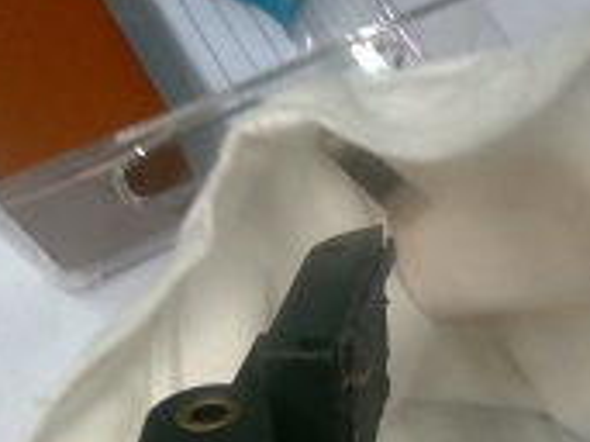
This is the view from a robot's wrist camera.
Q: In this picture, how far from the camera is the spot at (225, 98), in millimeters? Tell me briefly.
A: The estimated depth of the spot at (225, 98) from the camera is 192 mm.
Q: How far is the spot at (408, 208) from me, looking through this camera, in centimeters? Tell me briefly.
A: The spot at (408, 208) lies at roughly 16 cm from the camera.
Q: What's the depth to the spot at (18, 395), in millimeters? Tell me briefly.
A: The z-distance from the camera to the spot at (18, 395) is 244 mm.
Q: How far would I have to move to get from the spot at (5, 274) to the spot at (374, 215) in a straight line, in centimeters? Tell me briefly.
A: The spot at (5, 274) and the spot at (374, 215) sit about 15 cm from each other.
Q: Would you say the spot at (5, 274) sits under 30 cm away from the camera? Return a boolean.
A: true
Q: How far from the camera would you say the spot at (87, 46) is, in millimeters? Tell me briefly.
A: Along the camera's viewing axis, the spot at (87, 46) is 218 mm out.
